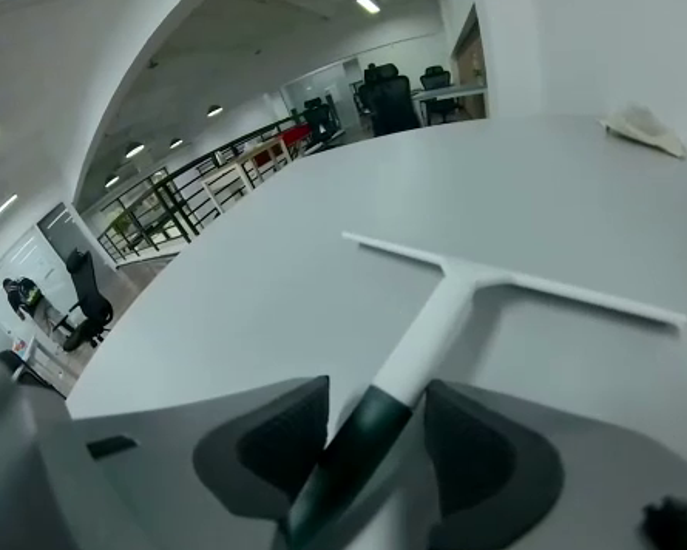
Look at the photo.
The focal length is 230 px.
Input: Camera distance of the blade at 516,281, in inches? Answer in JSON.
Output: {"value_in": 4.3}
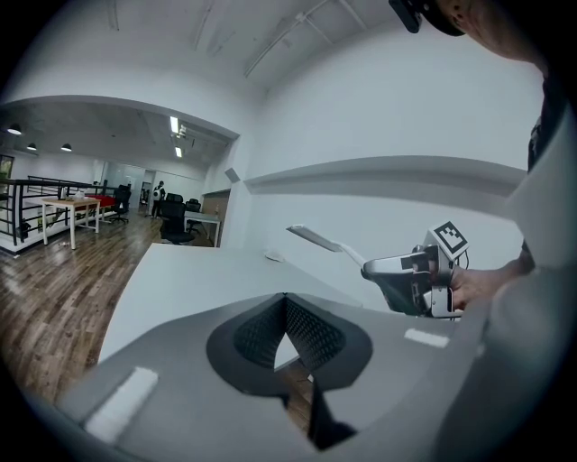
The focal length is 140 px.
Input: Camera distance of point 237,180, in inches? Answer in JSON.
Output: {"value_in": 70.5}
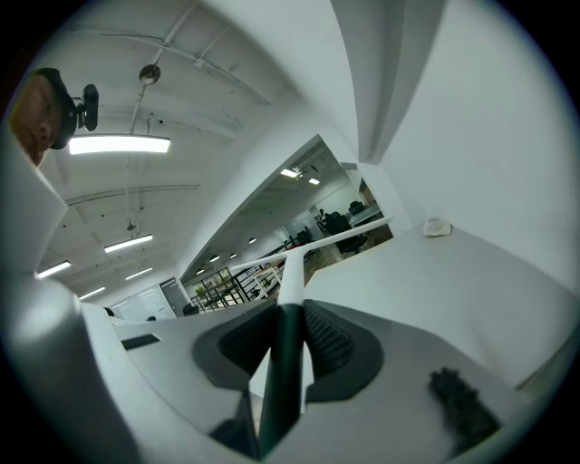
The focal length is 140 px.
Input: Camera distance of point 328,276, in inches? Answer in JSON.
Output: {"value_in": 37.5}
